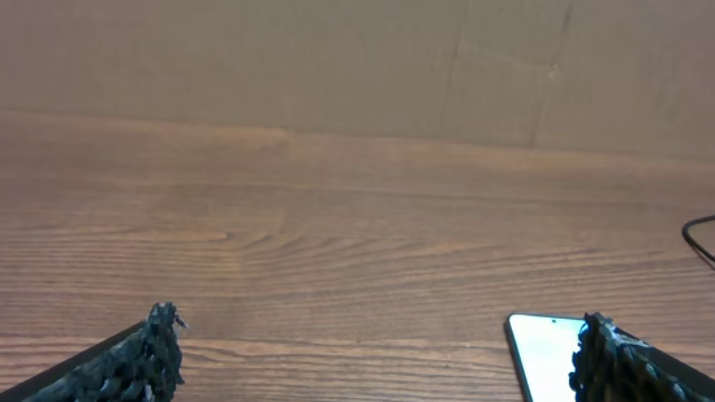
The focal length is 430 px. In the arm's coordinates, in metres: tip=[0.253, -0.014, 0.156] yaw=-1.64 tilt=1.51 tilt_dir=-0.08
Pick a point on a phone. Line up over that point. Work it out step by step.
Phone: pixel (543, 337)
Going straight down, the gripper lands: below the image
Offset right in the image ≈ 0.141 m
Offset up in the image ≈ 0.152 m
Image right, in the arm's axes = (cos(yaw), sin(yaw)) = (cos(-1.64), sin(-1.64)) = (-0.069, -0.998)
Image up, in the arm's axes = (-sin(yaw), cos(yaw)) = (0.998, -0.069)
Move = offset right * image right + offset up * image up = 0.141 * (-0.069, -0.998) + 0.152 * (0.998, -0.069) = (0.142, -0.151) m
Target = tip + move = (0.253, -0.014) + (0.142, -0.151) = (0.395, -0.165) m
Length of the move = sqrt(0.142^2 + (-0.151)^2) = 0.207 m
Lined up to begin with (within 0.02 m)? 0.207 >= 0.02, so no
